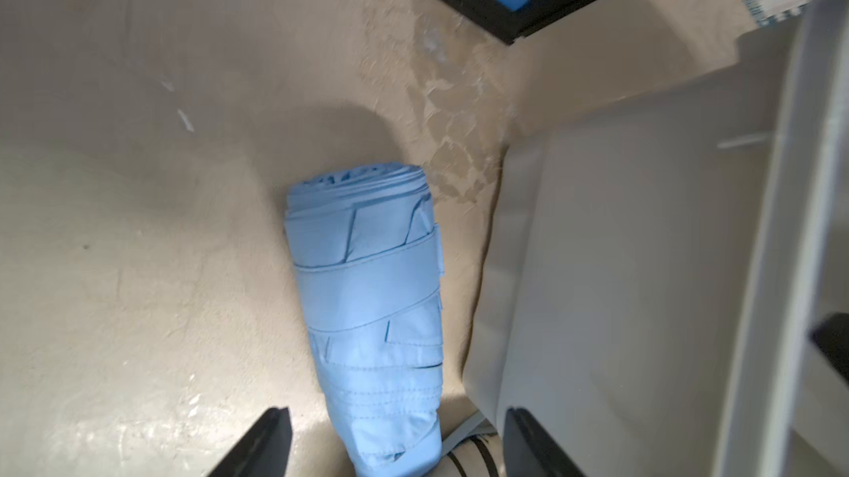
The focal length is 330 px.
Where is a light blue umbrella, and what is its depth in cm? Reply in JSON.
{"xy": [372, 308], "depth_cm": 14.5}
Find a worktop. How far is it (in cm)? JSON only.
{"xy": [94, 257], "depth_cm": 12.9}
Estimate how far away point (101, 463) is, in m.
0.135
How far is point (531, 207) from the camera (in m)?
0.195
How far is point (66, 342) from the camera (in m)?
0.127
